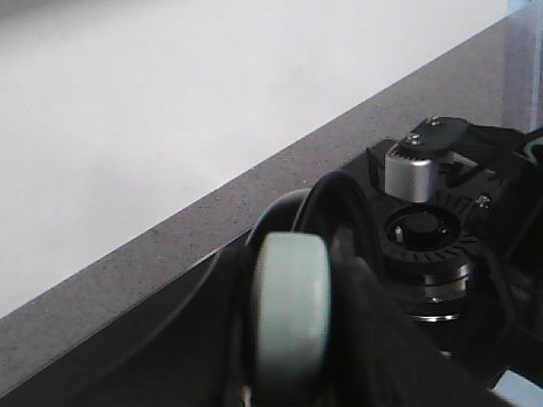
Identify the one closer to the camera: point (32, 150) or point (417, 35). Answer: The nearer one is point (32, 150).
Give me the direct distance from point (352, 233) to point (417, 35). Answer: roughly 28.0 inches
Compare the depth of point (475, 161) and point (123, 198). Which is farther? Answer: That's point (123, 198).
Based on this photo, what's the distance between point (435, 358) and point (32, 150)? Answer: approx 20.5 inches
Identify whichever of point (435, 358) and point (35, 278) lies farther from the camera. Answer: Point (35, 278).
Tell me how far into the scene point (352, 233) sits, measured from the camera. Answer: I'd say 9.0 inches.
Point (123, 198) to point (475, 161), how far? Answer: Close to 16.9 inches.
